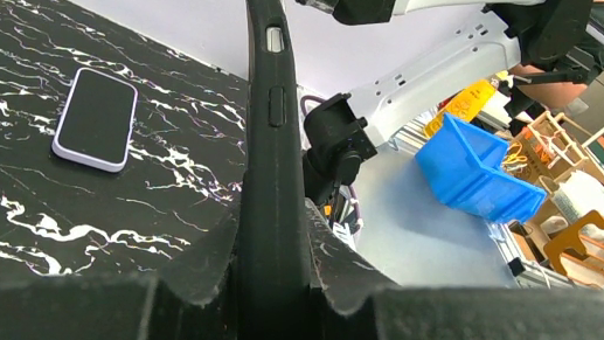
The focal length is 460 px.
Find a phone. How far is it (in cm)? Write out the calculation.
Pixel: (94, 130)
Endpoints: (65, 110), (131, 130)
Size in pixels = sqrt((131 - 65)**2 + (130 - 110)**2) = 69 px
True size ~ 7.3 cm
Depth = focal length * true size / size in pixels = 460 * 7.3 / 69 = 48.7 cm
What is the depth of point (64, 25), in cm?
62.6
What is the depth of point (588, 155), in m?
3.323
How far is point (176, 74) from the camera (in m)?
0.692
